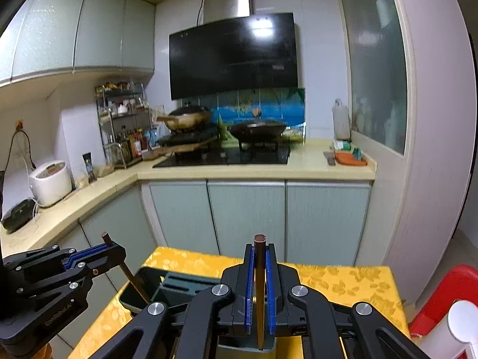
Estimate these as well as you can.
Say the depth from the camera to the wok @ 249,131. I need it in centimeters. 93.1 cm.
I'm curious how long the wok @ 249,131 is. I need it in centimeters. 27.3 cm.
